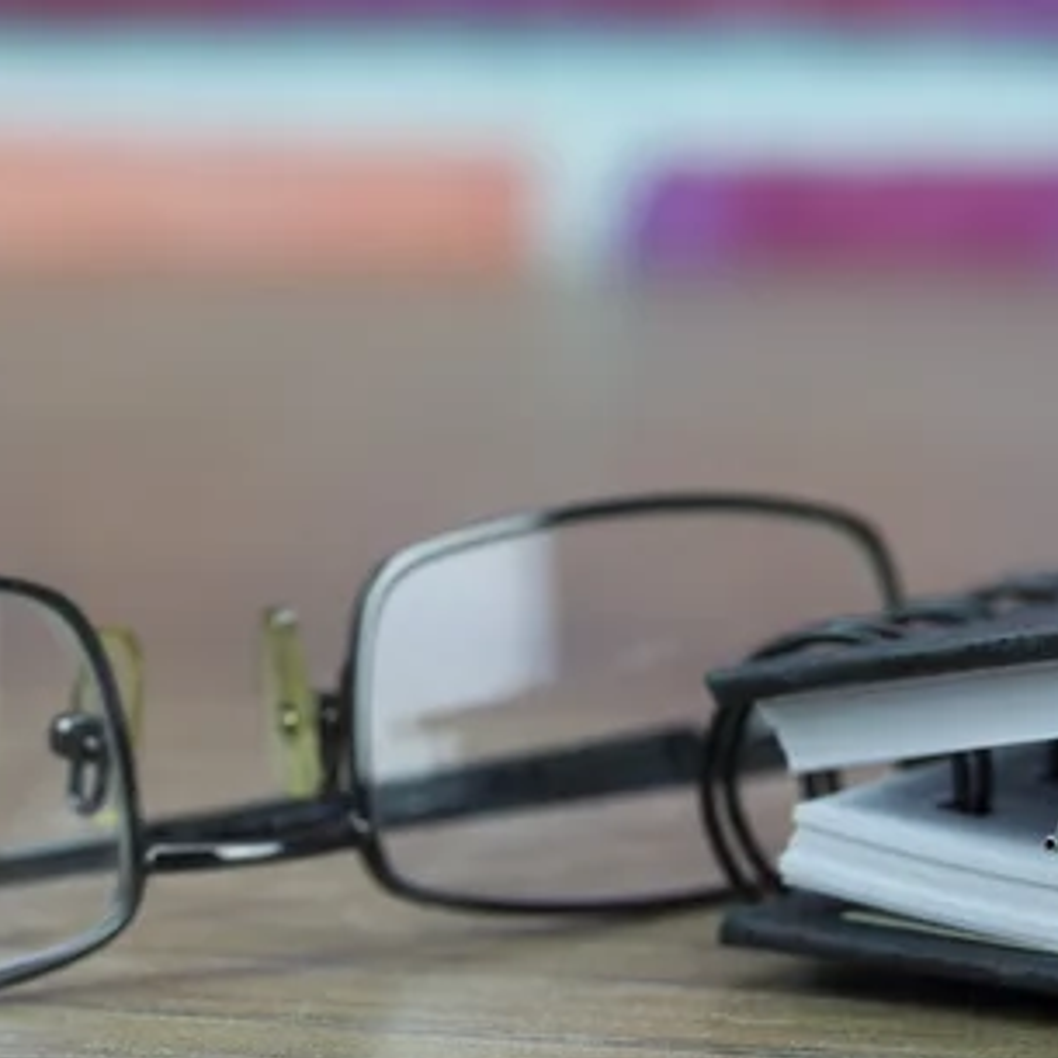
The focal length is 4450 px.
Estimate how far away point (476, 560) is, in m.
0.410
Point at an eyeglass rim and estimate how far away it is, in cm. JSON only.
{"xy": [504, 532], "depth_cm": 41.1}
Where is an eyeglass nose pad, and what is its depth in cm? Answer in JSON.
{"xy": [289, 705], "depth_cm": 40.2}
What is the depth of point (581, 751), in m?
0.425
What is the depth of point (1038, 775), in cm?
36.8
